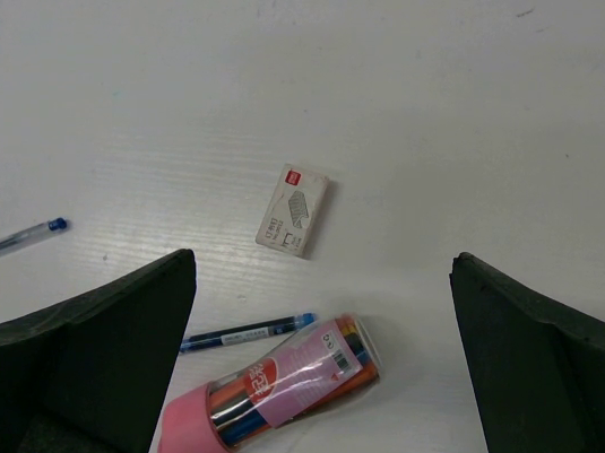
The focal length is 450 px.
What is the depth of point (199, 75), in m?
0.32
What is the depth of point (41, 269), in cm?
29.9
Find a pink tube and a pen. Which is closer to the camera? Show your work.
Pink tube: at (267, 394), depth ≈ 23.3 cm
Pen: at (240, 334), depth ≈ 27.3 cm
Depths: 23.3 < 27.3
Closer to the camera: pink tube
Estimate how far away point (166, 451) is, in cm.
23.7
